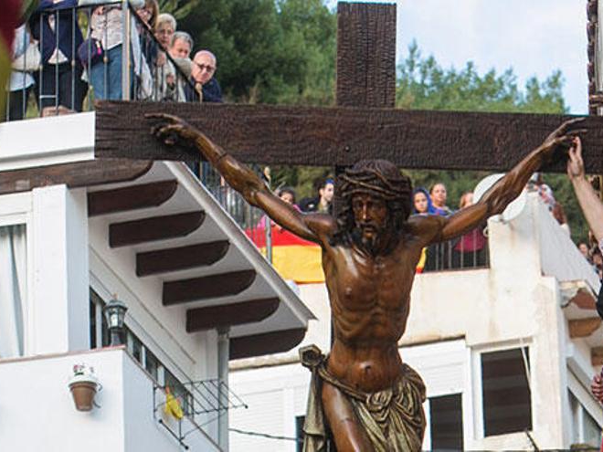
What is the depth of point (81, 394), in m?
21.062
